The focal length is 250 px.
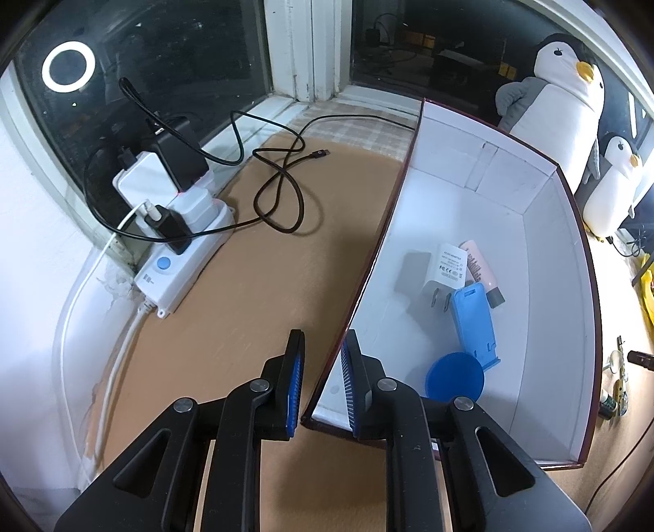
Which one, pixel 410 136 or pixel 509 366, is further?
pixel 410 136

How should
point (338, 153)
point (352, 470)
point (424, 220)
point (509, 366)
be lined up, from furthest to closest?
point (338, 153), point (424, 220), point (509, 366), point (352, 470)

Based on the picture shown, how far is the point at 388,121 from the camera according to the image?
1.177 feet

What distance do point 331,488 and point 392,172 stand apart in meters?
0.338

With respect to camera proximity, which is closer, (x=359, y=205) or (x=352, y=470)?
(x=352, y=470)

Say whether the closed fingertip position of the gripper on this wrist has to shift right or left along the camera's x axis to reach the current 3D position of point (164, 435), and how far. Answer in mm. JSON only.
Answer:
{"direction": "left", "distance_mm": 47}

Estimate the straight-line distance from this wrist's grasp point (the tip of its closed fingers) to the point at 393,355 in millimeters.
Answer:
87

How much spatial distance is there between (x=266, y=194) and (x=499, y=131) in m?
0.279

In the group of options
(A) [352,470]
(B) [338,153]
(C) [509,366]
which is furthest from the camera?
(B) [338,153]

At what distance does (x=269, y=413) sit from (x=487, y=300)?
21.5 centimetres

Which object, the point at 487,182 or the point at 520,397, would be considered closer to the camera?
the point at 520,397

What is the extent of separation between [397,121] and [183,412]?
1.508ft

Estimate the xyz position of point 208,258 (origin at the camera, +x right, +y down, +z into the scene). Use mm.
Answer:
(-111, -14, 228)

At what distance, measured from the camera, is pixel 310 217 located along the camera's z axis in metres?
0.257

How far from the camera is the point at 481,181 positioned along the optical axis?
25.8 centimetres

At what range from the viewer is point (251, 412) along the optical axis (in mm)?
66

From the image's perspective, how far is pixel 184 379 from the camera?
18.0cm

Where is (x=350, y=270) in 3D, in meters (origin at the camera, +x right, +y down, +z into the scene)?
(0.026, -0.002, 0.227)

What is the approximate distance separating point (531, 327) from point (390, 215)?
0.202 m

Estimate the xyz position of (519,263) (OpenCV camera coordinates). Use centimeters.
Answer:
(22.9, -1.1, 22.5)

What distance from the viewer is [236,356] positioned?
7.53 inches

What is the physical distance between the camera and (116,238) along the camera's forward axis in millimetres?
185

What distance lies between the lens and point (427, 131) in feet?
0.786

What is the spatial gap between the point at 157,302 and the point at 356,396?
0.630ft

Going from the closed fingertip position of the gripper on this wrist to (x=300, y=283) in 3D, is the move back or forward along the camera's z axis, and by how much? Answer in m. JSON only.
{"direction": "forward", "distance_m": 0.092}

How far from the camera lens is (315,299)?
0.215m

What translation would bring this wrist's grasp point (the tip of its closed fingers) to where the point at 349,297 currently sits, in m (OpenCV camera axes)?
(0.024, -0.013, 0.084)
